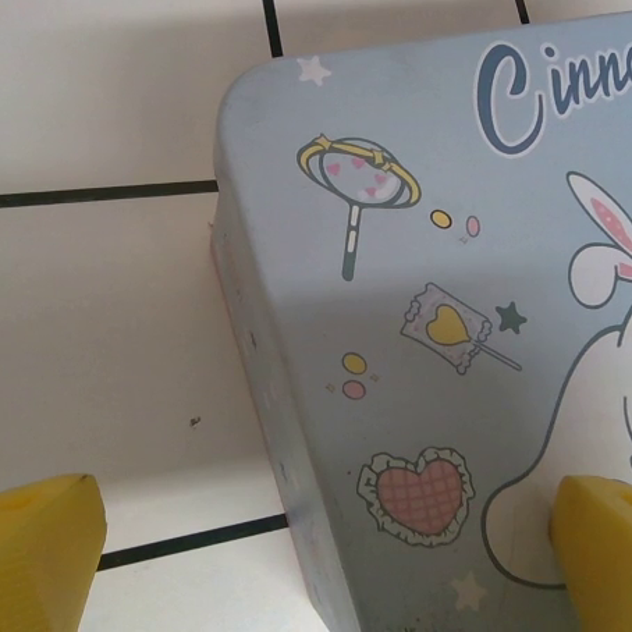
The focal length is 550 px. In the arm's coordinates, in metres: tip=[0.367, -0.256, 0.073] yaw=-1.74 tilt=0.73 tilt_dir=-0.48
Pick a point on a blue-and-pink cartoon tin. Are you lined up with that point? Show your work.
Blue-and-pink cartoon tin: pixel (462, 284)
Where the gripper would land if lowered vertically: (328, 501)
Gap right in the image ≈ 0.018 m
Gap up in the image ≈ 0.035 m
Image right, in the arm's axes = (cos(yaw), sin(yaw)) = (cos(-1.74), sin(-1.74)) = (-0.168, -0.986)
Image up, in the arm's axes = (-sin(yaw), cos(yaw)) = (0.986, -0.168)
Move = gap right * image right + gap up * image up = 0.018 * (-0.168, -0.986) + 0.035 * (0.986, -0.168) = (0.031, -0.024) m
Goal = tip + move = (0.367, -0.256) + (0.031, -0.024) = (0.398, -0.280) m
Length of the move = sqrt(0.031^2 + (-0.024)^2) = 0.039 m
Lined up (within 0.02 m)? 0.039 >= 0.02, so no
